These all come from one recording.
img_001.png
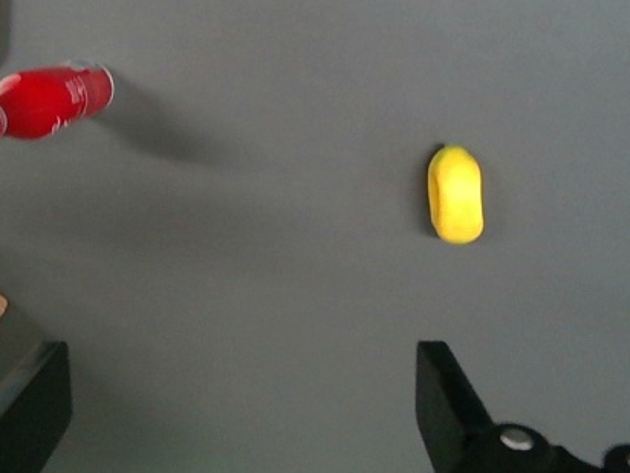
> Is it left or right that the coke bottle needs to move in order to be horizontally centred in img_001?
Right
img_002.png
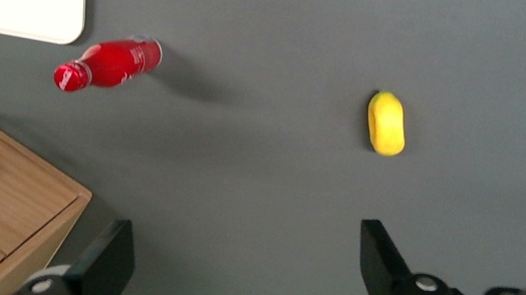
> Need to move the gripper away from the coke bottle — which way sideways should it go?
Right
